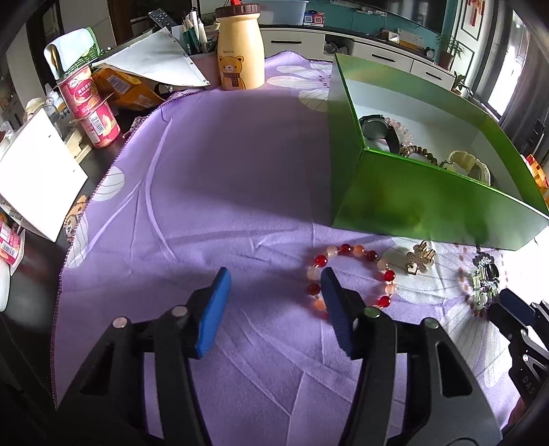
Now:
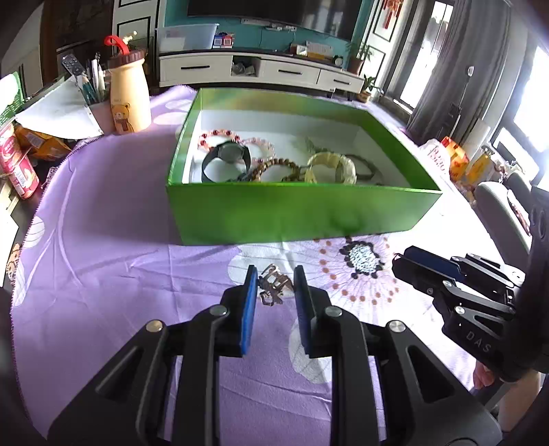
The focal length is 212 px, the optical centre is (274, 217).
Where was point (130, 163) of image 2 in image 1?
[248, 120]
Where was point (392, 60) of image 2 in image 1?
[480, 60]
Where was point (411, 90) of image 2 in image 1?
[498, 96]
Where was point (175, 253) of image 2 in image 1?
[321, 236]
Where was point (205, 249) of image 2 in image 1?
[356, 236]
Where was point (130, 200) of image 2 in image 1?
[254, 160]
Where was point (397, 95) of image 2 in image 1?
[485, 99]
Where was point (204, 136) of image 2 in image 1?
hidden
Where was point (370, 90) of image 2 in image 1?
[459, 89]
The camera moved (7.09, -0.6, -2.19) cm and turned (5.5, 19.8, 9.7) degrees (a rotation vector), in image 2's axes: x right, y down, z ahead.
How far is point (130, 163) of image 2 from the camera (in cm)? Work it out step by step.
Match in image 1: (248, 120)
Lens distortion: too large to triangulate
Depth by eye ≈ 22.6 cm
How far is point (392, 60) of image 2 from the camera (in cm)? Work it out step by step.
Match in image 1: (480, 60)
Lens distortion: too large to triangulate
Depth by eye ≈ 189.8 cm
